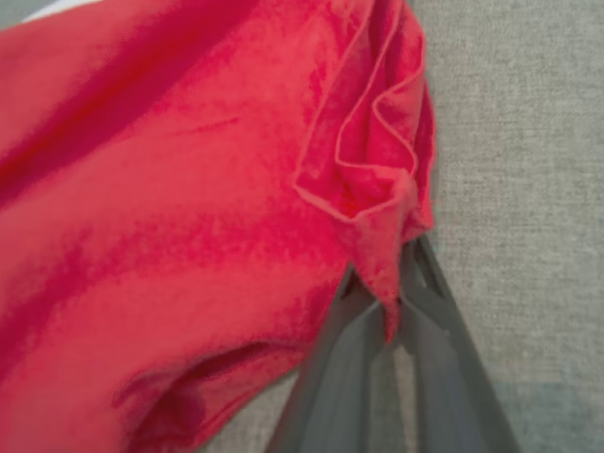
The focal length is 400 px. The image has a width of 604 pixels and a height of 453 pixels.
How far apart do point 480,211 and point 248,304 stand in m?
0.06

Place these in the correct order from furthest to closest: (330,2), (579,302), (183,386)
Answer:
(330,2), (183,386), (579,302)

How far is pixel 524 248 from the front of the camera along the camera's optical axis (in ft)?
0.30

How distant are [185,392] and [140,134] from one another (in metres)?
0.08

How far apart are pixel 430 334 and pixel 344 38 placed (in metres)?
0.10

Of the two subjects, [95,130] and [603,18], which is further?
[95,130]

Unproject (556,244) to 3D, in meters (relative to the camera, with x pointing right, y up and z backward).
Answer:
(0.061, -0.005, -0.088)

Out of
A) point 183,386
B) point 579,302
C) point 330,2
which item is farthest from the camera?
point 330,2

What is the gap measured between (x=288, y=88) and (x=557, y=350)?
104mm

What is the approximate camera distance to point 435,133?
10.8 cm

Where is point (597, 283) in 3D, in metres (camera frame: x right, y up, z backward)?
(0.067, -0.013, -0.082)

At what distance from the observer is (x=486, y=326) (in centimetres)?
8.7

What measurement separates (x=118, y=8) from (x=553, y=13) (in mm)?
143

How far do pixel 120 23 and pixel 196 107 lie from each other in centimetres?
3.5

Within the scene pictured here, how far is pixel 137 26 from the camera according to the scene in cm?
13.6

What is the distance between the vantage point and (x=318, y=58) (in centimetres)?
12.7

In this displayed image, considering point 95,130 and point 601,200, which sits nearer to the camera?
point 601,200

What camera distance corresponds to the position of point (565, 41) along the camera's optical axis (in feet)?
0.36

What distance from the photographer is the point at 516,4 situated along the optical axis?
12.3cm

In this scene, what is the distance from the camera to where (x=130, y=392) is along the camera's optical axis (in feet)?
0.33

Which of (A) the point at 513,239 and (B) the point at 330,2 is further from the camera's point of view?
(B) the point at 330,2

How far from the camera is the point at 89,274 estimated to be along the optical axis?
121 millimetres

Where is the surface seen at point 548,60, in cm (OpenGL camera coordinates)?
(7.5, 5.1, -10.9)
